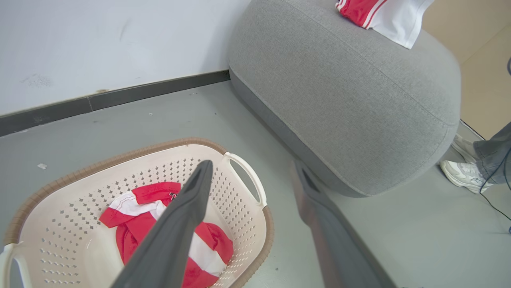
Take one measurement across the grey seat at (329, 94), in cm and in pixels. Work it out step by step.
True size ≈ 55.2 cm
Opposite edges: (229, 61), (453, 136)
Apparent size = √((453 − 229)² + (136 − 61)²) = 236 px
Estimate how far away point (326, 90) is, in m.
0.413
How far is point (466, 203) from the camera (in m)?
0.813
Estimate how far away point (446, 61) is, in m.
0.519
